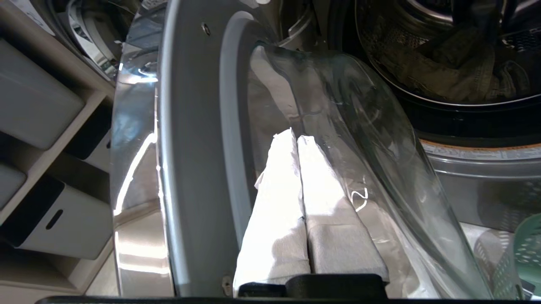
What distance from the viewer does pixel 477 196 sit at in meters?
0.61

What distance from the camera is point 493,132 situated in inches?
19.44

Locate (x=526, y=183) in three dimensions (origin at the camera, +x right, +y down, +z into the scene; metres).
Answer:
(0.488, 0.052, 0.518)

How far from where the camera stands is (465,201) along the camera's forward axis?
2.115 ft

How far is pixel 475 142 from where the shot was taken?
50.8 centimetres

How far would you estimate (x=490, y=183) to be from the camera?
0.55m

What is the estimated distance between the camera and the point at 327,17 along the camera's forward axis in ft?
1.34

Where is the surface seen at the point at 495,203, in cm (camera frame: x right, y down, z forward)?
(50.0, 10.7, 60.2)

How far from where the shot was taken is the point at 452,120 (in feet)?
1.75

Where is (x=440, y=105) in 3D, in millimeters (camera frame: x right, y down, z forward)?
(344, -101, 551)

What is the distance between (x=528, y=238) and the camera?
484mm

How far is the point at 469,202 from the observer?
0.64 meters
